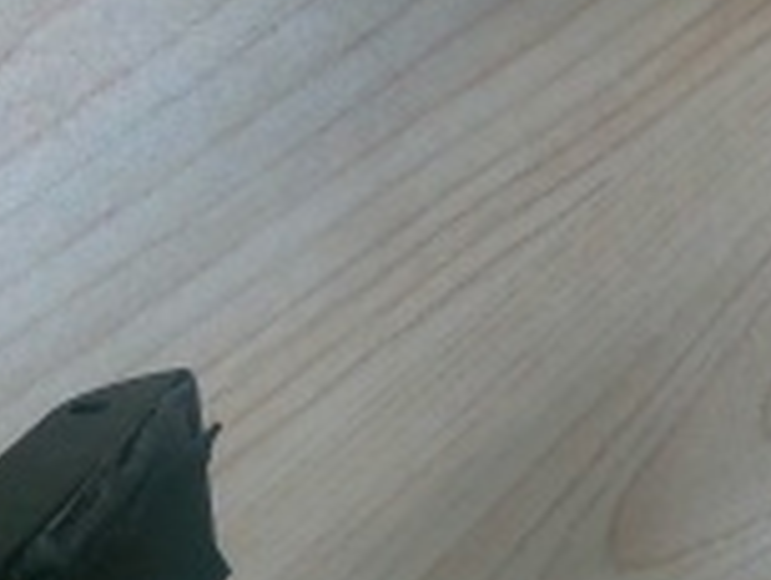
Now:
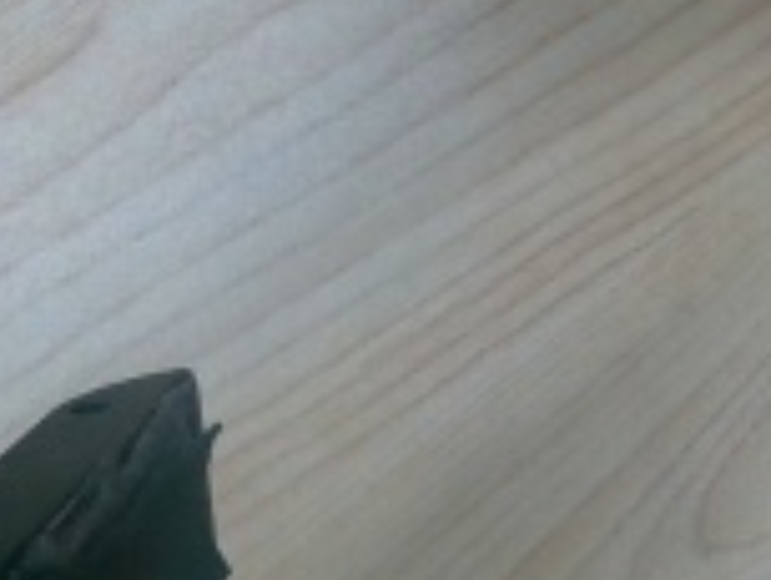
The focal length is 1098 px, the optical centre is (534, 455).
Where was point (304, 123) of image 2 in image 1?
[158, 97]
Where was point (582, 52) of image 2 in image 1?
[472, 1]
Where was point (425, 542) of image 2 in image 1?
[312, 564]
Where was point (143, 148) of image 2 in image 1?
out of view
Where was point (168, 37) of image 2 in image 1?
out of view
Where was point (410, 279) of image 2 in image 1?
[284, 274]
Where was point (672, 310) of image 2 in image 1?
[580, 300]
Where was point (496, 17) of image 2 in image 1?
out of view
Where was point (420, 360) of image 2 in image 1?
[299, 365]
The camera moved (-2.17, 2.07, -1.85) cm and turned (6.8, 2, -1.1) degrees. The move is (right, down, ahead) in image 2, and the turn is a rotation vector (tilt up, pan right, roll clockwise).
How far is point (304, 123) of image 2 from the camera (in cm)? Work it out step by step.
In image 1: (158, 97)
Lens distortion: small
Without the rotation = (158, 97) rotated by (-6.8, -2, 1.1) degrees = (133, 226)
Disparity in x = 133 - 304 = -171 px
Pixels from centre = 133 - 534 = -401 px
Depth = (focal length × move right - pixels from centre × move ahead) / disparity = (1098 × (-2.17) - (-401) × (-1.85)) / (-171) = (-2382.66 - 741.85) / (-171) = -3124.51 / (-171) = 18.3 cm
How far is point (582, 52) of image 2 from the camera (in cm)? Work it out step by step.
In image 1: (472, 1)
Lens distortion: small
Without the rotation = (472, 1) rotated by (-6.8, -2, 1.1) degrees = (444, 145)
Disparity in x = 444 - 582 = -138 px
Pixels from centre = 444 - 534 = -90 px
Depth = (focal length × move right - pixels from centre × move ahead) / disparity = (1098 × (-2.17) - (-90) × (-1.85)) / (-138) = (-2382.66 - 166.5) / (-138) = -2549.16 / (-138) = 18.5 cm
